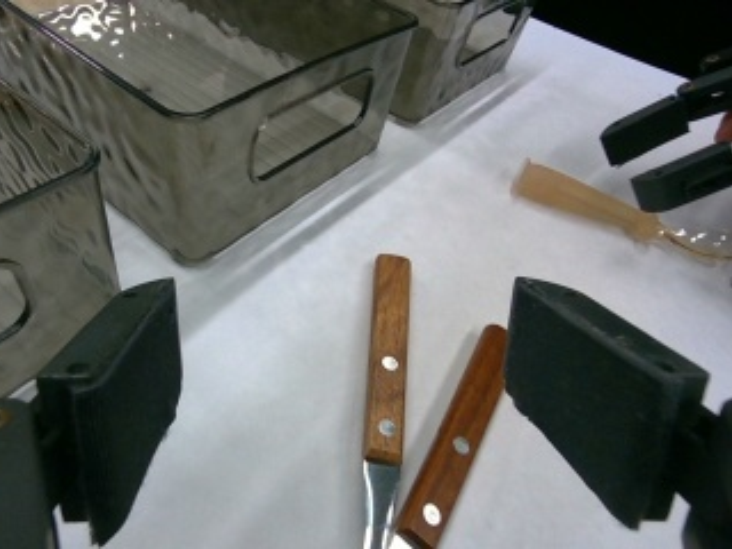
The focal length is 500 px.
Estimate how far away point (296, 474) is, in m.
0.168
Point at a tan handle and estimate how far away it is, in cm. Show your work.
Pixel: (431, 502)
Edge pixels: (440, 429), (480, 447)
Apparent span = √((480 − 440)² + (447 − 429)²) = 44 px
Real span ≈ 1.5 cm
Depth = focal length × real span ÷ apparent span = 500 × 1.5 ÷ 44 = 17.0 cm
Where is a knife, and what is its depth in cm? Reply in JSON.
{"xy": [394, 268], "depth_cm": 22.3}
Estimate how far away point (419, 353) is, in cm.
20.7
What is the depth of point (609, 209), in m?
0.277
